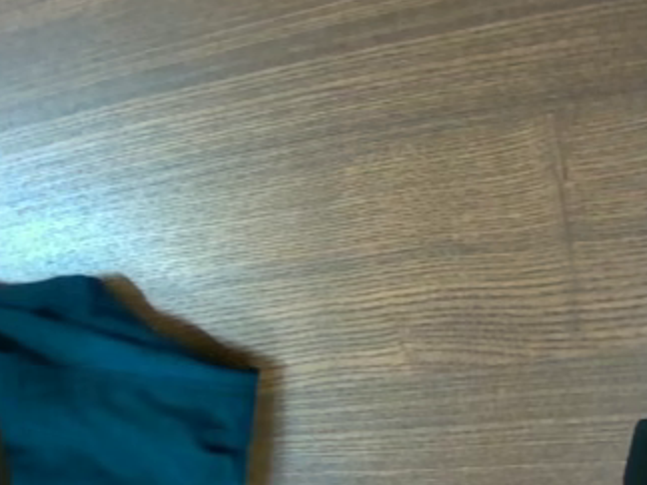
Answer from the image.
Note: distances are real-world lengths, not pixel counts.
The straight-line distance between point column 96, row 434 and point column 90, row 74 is 18.1 cm.
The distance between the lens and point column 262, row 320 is 30.5 cm.
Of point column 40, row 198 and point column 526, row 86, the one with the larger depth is point column 40, row 198.
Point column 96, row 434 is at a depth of 32.5 cm.
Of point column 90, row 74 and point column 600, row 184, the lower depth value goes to point column 600, row 184.
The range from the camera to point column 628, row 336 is 26.5 cm.
